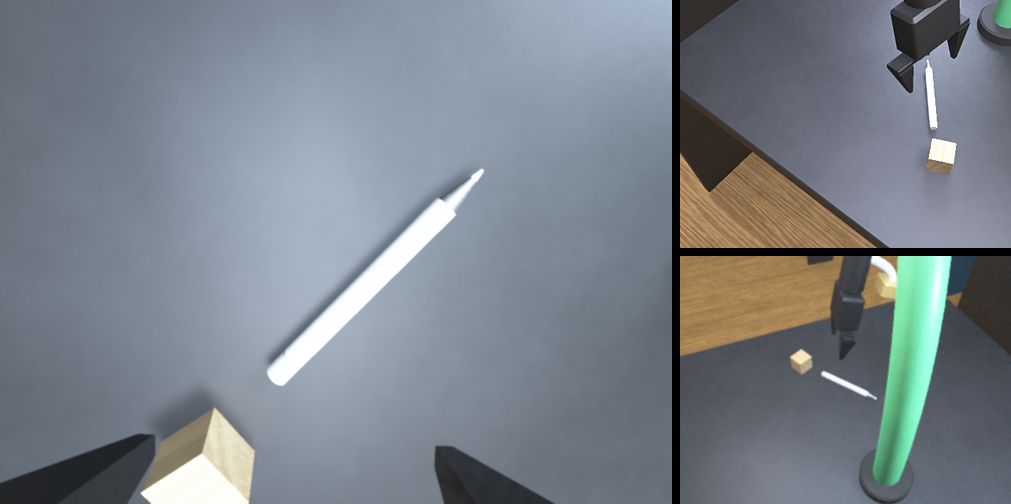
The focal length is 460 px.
In this image, the depth of the pen at (x=370, y=281) is roughly 20.0 centimetres.
The distance of pixel (x=241, y=297) from the block at (x=201, y=465) is about 7.2 centimetres.
The camera sees the block at (x=201, y=465) at a depth of 19.4 centimetres.
The Euclidean distance from pixel (x=530, y=118) to the pen at (x=370, y=281) measures 9.8 centimetres.
